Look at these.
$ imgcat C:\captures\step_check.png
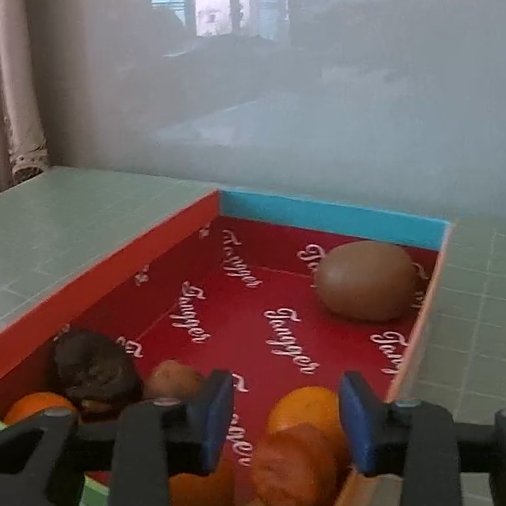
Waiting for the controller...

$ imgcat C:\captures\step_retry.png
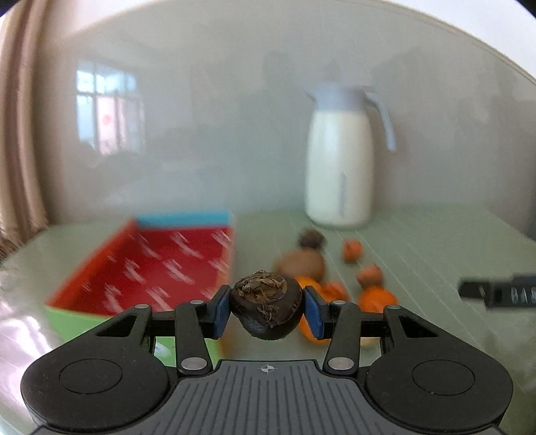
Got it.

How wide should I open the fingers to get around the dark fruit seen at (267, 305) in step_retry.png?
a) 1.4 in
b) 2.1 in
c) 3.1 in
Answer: a
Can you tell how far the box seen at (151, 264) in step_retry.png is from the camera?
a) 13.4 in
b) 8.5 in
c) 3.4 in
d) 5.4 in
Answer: a
